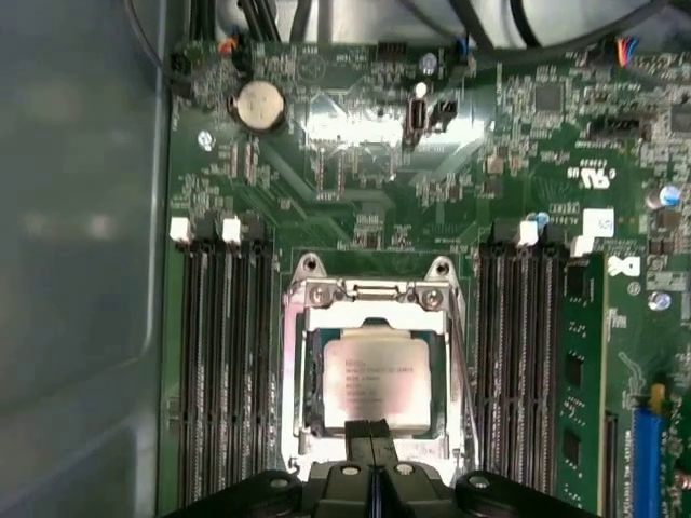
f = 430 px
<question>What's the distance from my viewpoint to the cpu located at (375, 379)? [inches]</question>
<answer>6.8 inches.</answer>
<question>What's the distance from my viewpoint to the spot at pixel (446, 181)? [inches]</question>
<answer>7.2 inches.</answer>
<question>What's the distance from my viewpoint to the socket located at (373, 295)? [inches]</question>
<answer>7.0 inches.</answer>
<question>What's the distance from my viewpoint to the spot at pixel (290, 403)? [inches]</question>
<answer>7.0 inches.</answer>
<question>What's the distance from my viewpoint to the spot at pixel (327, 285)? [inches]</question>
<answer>7.0 inches.</answer>
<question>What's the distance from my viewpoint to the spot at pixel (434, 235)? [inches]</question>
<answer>7.2 inches.</answer>
